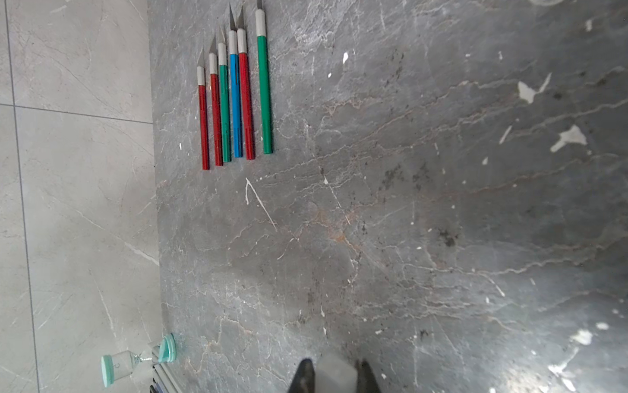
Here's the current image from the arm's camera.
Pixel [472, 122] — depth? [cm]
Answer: Around 13.3 cm.
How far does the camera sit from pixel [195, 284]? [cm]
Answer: Around 42.6 cm.
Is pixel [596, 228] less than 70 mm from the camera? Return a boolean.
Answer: False
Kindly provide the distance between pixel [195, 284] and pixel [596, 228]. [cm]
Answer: Around 43.9 cm.
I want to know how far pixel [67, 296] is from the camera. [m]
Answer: Around 0.559 m.
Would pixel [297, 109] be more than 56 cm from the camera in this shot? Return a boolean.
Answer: False
